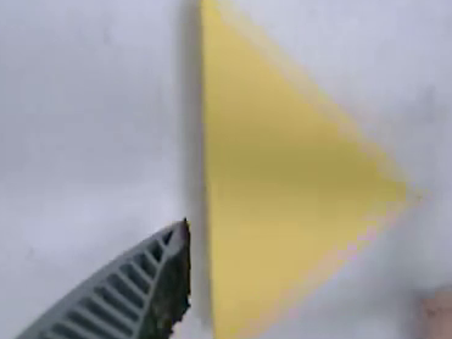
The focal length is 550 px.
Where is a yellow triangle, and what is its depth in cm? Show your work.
Location: (275, 173)
Opposite edges: (204, 172), (393, 162)
Span in pixels = √((393 − 204)² + (172 − 162)²) = 189 px
True span ≈ 4.5 cm
Distance = focal length × true span ÷ span in pixels = 550 × 4.5 ÷ 189 = 13.1 cm
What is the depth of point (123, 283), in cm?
10.5
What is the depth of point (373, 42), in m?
0.119
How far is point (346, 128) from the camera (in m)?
0.129
